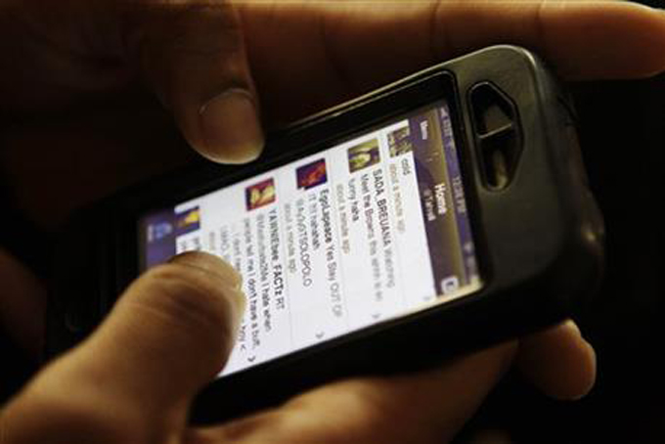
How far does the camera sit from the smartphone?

~11.4 inches

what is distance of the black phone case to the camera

~10.5 inches

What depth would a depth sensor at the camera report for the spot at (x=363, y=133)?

~12.0 inches

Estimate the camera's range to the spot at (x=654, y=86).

~15.0 inches

